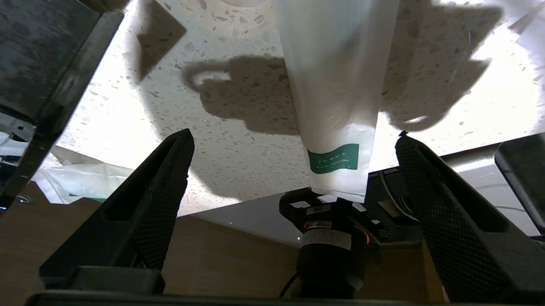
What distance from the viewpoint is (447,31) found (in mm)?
90

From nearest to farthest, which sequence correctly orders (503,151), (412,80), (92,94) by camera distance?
(412,80)
(92,94)
(503,151)

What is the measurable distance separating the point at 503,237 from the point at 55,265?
0.390ft

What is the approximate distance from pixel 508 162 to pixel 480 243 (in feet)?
0.673

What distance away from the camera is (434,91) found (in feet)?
0.377

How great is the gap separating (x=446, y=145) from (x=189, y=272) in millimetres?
1483

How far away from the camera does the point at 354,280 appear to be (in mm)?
322

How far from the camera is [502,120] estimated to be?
0.128 m

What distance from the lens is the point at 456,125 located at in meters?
0.134

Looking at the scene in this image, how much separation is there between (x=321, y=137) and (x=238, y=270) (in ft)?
5.232

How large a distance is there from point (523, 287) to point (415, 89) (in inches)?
3.05

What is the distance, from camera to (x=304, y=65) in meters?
0.095

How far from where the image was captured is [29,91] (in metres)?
0.063

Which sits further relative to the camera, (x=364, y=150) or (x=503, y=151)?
(x=503, y=151)

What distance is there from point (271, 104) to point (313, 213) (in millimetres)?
261

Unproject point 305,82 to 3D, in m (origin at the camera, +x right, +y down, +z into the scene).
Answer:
(0.011, -0.027, 0.101)

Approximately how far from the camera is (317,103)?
110 mm

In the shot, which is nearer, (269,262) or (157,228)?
(157,228)

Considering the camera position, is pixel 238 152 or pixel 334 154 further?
pixel 238 152

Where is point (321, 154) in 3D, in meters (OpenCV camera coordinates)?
(0.025, -0.001, 0.145)

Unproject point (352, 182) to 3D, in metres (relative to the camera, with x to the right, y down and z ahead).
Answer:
(0.052, 0.018, 0.183)

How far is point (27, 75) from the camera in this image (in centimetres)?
6.3

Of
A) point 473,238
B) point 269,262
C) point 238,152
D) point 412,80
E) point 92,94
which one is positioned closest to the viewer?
point 473,238
